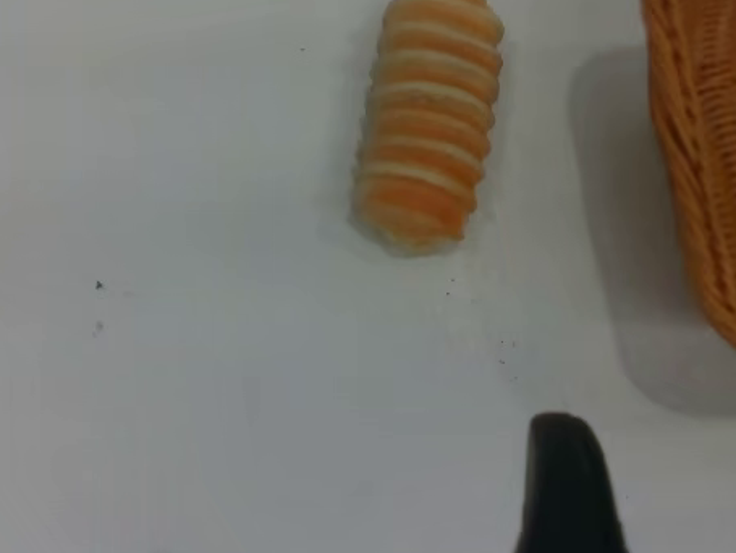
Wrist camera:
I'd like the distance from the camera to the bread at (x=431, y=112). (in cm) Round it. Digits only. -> 47
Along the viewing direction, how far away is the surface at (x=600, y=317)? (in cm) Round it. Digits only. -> 48
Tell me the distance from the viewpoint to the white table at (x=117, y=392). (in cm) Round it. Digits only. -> 46
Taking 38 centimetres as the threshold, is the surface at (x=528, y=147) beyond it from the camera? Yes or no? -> yes
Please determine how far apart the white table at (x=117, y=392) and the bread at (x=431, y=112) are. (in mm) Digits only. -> 196
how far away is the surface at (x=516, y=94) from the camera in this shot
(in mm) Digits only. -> 525
